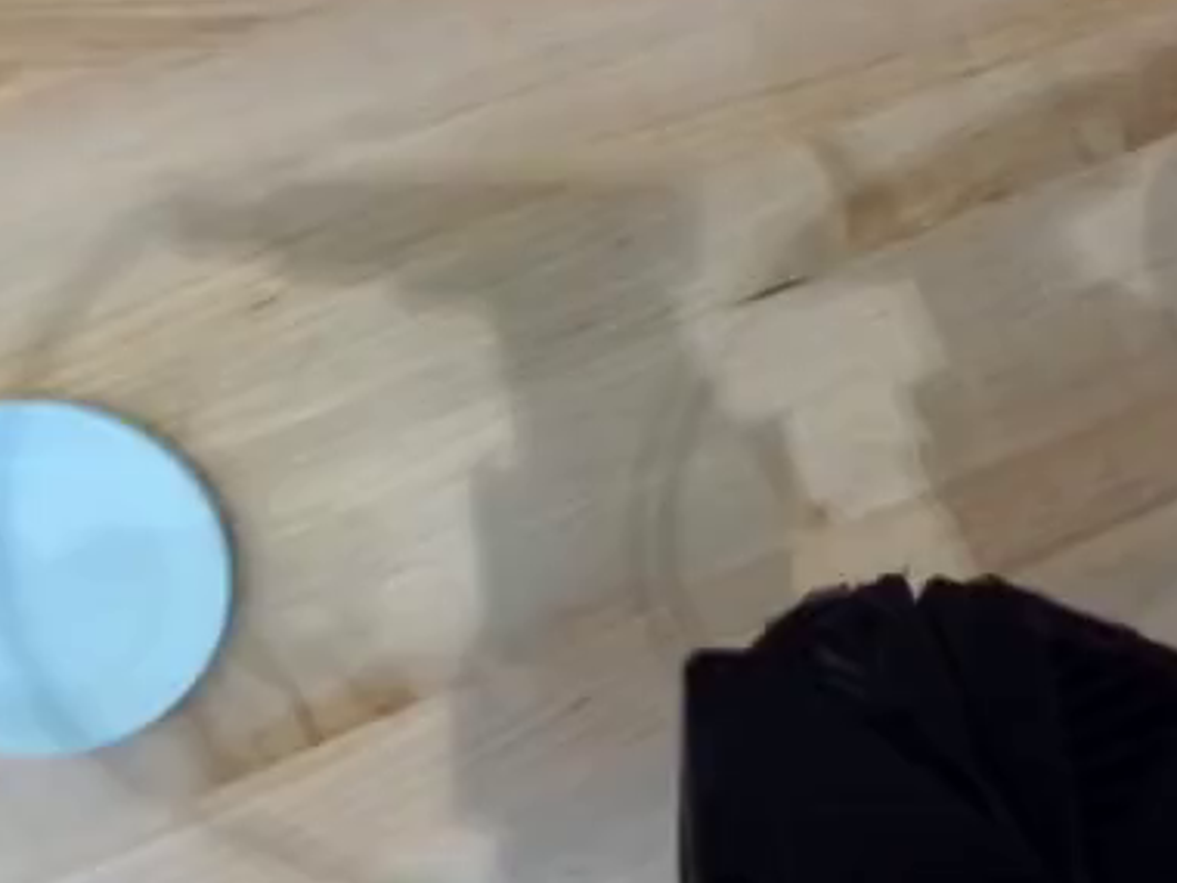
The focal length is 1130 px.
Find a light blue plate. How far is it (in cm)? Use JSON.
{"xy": [29, 571], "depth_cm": 36.0}
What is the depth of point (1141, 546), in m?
0.451
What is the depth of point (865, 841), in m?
0.134
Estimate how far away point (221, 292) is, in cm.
36.7
